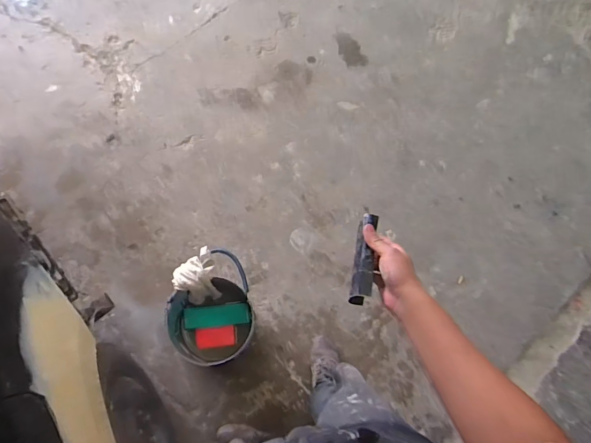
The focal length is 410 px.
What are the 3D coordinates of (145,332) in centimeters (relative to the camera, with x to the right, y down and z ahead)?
(-58.8, 43.6, 156.5)

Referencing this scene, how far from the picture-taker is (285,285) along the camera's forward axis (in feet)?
5.519

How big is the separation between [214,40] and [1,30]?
1.041m

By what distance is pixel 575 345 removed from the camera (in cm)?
170.4

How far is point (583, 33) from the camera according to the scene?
2.088 meters

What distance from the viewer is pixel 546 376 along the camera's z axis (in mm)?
1692

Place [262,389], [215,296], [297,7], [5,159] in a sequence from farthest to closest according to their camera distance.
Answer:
[297,7]
[5,159]
[262,389]
[215,296]

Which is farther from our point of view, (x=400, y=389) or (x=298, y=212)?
(x=298, y=212)

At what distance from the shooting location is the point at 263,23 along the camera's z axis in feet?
6.752

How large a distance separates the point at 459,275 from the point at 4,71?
2.269 metres

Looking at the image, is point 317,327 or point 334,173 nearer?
point 317,327

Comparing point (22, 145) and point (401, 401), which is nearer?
point (401, 401)

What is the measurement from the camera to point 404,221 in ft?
6.046

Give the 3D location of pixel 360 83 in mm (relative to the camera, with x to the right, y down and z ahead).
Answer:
(307, -660, 1971)

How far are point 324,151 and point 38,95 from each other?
133.2 cm

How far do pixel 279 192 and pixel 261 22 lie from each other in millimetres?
921

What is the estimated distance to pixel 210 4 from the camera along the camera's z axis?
2049 mm

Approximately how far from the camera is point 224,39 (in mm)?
1985

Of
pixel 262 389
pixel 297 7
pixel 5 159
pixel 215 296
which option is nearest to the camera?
pixel 215 296

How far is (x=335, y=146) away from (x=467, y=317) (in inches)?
37.03

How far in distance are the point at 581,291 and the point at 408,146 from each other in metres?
0.934

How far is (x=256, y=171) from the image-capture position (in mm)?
1800

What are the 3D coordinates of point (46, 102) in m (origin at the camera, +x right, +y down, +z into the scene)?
(-1.139, -0.541, 1.822)
